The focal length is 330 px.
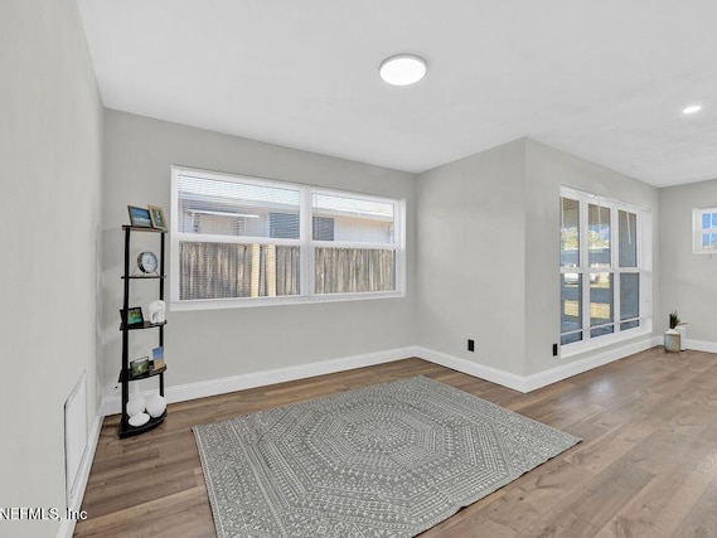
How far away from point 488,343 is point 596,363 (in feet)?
5.08

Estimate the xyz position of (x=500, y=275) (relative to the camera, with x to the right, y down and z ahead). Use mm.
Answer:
(1479, 66, 3503)

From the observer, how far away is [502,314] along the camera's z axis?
3486 mm

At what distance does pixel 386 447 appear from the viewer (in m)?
2.23

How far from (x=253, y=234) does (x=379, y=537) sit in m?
2.70

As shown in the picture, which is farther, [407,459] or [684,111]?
[684,111]

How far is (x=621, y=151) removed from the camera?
3.70 metres

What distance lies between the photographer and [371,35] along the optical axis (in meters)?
1.85

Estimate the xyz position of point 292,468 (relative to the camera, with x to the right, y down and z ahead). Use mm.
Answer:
(-399, 1202, 1989)

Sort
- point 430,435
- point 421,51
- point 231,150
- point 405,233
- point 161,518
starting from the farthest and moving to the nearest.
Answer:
1. point 405,233
2. point 231,150
3. point 430,435
4. point 421,51
5. point 161,518

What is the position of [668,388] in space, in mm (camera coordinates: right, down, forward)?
(3082, 1193, 3396)

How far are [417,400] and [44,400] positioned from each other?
2.60m

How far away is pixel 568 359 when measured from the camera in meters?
3.72

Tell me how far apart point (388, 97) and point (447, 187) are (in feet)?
6.03

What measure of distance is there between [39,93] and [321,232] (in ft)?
9.09

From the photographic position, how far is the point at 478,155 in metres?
3.75

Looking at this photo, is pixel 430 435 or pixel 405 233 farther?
pixel 405 233

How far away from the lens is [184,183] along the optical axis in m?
3.03

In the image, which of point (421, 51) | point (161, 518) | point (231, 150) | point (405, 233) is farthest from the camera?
point (405, 233)

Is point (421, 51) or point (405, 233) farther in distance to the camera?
point (405, 233)

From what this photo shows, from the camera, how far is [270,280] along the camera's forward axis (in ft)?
11.3

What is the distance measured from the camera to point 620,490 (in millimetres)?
1847

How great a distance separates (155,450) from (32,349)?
1462 mm
